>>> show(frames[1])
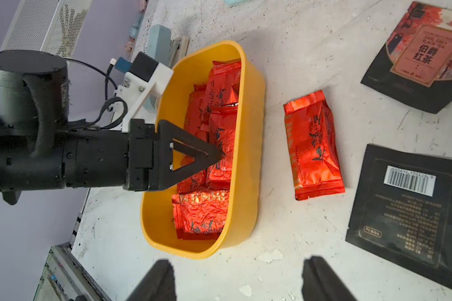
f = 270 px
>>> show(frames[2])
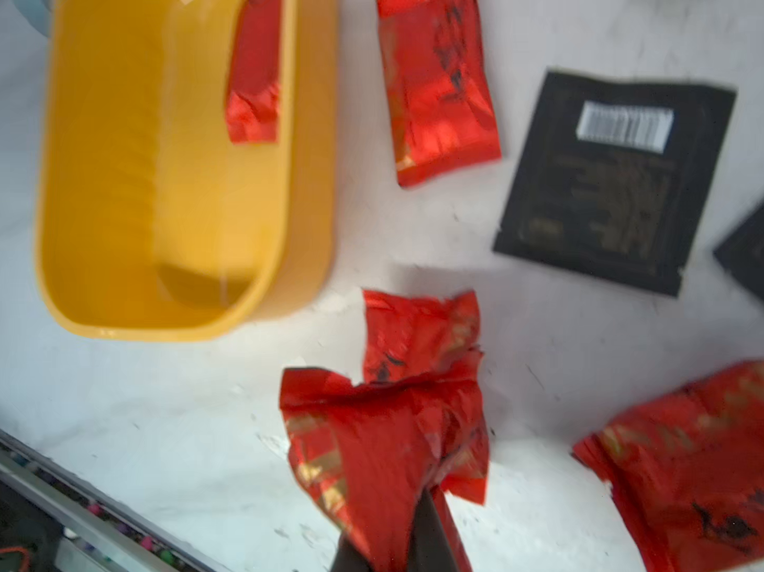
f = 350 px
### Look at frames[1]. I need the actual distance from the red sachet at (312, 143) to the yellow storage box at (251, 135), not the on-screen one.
0.068 metres

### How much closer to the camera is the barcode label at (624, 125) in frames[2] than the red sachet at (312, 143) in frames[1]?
0.120 metres

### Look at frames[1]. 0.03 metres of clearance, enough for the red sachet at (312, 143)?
no

